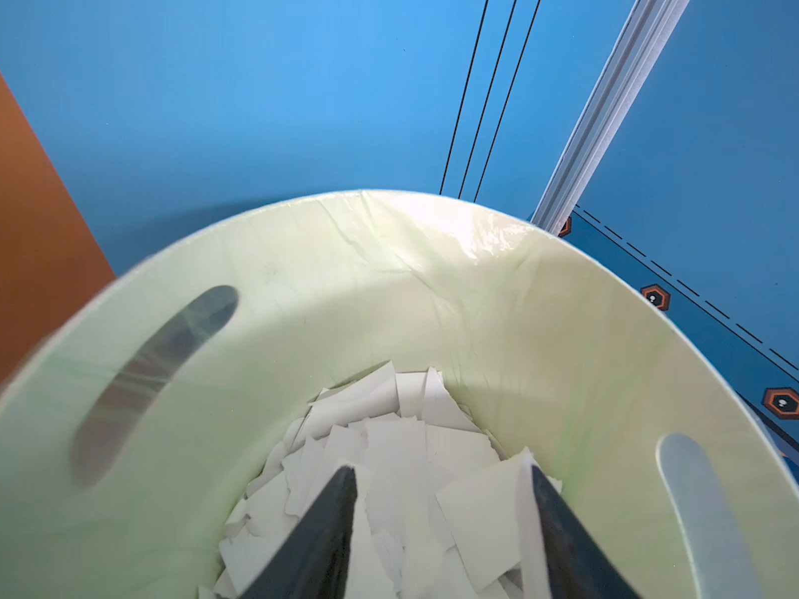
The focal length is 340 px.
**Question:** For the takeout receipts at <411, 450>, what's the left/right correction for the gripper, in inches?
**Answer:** Left by 1.0in

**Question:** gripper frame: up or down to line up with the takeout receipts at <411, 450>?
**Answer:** Down

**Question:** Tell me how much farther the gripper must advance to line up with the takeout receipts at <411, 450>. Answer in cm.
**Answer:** 14.7cm

